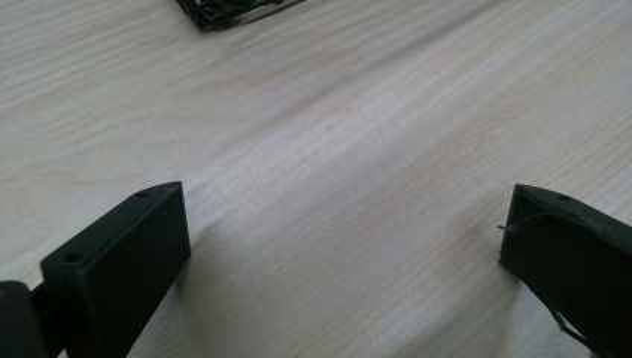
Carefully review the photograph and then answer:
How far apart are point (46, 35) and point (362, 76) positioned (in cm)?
13.9

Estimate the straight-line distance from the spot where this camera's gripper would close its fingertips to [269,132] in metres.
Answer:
0.04

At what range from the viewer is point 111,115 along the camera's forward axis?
0.12 meters

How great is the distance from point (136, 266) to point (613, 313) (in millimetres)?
94

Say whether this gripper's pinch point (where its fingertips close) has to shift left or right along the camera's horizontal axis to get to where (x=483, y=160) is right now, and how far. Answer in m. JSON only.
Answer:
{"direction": "right", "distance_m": 0.049}

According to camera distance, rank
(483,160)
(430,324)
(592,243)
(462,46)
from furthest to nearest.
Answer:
1. (462,46)
2. (483,160)
3. (430,324)
4. (592,243)

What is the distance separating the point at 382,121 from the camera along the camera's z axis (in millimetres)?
120

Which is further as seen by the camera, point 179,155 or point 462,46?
point 462,46

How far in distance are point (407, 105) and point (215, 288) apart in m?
0.09

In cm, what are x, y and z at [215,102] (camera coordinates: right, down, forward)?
(-3.9, -3.0, 12.5)

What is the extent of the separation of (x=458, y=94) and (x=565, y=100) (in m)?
0.04

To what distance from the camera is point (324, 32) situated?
140mm

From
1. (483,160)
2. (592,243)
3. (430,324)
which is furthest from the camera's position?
(483,160)

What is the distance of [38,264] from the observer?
99mm

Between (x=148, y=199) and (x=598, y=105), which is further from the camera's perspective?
(x=598, y=105)

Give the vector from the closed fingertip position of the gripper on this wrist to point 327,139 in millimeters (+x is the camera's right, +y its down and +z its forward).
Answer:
(-6, -22, 4)

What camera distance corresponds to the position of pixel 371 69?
0.429 feet

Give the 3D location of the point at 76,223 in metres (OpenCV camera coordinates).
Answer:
(-0.078, 0.014, 0.105)

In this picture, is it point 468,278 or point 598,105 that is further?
point 598,105

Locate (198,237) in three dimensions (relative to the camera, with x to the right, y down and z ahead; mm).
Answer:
(-37, 19, 103)

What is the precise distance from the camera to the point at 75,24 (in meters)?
0.14

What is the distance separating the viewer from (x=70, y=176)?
11.2 centimetres

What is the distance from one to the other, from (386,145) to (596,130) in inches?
3.09

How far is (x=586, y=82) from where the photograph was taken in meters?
0.13

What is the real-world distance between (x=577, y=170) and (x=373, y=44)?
90 millimetres

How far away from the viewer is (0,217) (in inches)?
4.17

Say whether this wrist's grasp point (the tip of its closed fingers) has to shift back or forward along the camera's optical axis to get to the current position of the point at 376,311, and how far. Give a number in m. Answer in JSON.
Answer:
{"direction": "back", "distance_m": 0.020}
